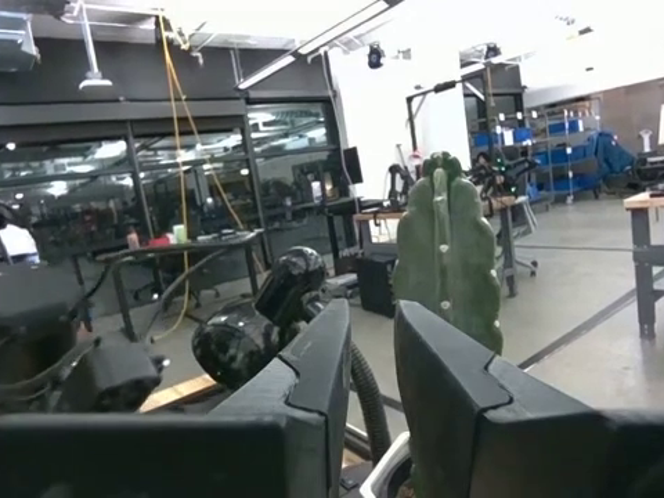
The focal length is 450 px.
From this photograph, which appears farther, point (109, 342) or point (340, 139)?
point (340, 139)

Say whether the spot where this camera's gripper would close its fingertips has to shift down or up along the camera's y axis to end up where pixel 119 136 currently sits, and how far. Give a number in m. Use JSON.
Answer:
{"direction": "up", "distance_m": 1.171}

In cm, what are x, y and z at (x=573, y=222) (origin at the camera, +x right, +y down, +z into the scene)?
(293.9, -33.0, 542.6)

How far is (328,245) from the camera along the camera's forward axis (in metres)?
5.32

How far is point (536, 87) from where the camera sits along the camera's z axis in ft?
17.41

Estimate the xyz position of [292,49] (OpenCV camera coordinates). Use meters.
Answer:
(-0.435, -2.213, 4.964)

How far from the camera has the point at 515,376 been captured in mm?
67

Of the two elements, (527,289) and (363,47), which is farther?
(363,47)

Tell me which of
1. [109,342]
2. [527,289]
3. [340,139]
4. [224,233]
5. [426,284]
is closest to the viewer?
[426,284]

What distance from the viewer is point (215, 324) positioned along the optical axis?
49.5 centimetres

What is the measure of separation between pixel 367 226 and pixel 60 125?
3144 mm

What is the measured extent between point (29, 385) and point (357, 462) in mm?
397

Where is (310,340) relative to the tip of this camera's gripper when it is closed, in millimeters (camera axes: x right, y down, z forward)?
(-15, -1, -27)

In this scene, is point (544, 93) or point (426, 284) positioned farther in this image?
point (544, 93)

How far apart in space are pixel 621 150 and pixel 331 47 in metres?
3.57

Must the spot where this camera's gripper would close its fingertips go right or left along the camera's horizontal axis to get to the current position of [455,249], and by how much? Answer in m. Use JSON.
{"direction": "right", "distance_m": 0.064}

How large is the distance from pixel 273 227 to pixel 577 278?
3.15m

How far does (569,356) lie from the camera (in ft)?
8.48

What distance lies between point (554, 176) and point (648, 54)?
5.056ft

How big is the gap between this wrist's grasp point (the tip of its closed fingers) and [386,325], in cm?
360.6

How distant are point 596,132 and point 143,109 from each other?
5057 millimetres

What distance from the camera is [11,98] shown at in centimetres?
409.8

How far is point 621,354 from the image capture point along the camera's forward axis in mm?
2475

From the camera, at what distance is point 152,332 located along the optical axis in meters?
4.42

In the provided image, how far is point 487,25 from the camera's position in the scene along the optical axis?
5024mm

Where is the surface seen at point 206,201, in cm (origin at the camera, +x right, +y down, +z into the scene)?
(-136.7, -52.4, 494.0)

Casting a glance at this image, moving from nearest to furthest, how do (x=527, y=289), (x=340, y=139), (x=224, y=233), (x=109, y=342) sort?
(x=109, y=342)
(x=527, y=289)
(x=224, y=233)
(x=340, y=139)
